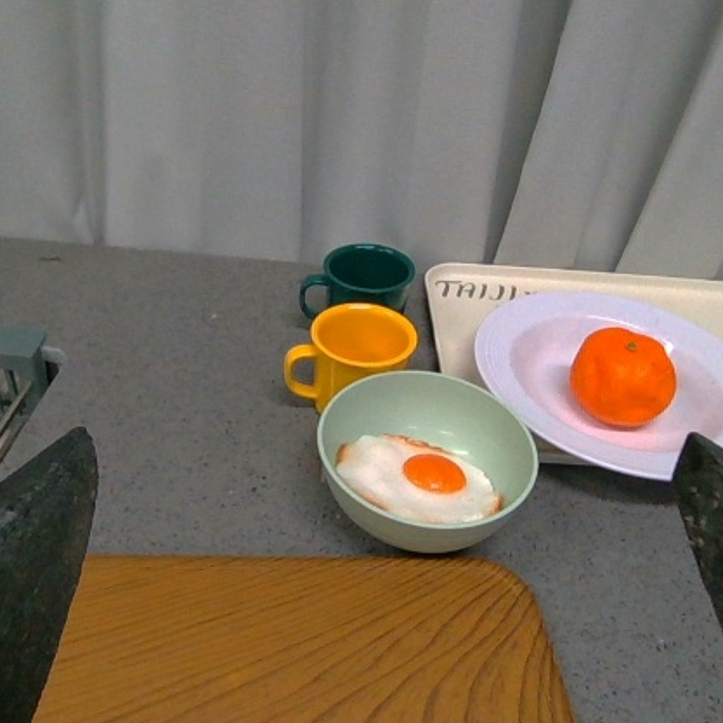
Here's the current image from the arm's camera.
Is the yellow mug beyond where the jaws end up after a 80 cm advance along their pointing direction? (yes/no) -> no
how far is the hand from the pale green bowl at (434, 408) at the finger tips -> 38.0 cm
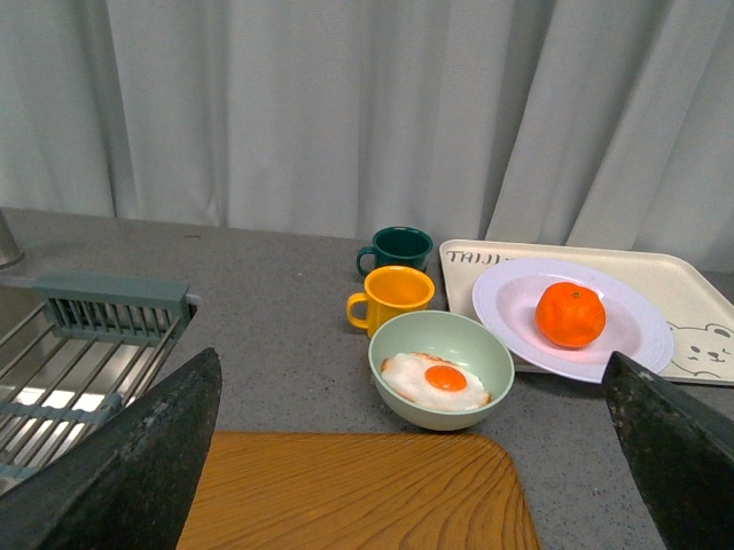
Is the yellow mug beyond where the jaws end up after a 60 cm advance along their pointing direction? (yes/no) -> no
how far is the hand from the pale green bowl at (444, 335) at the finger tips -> 38.1 cm
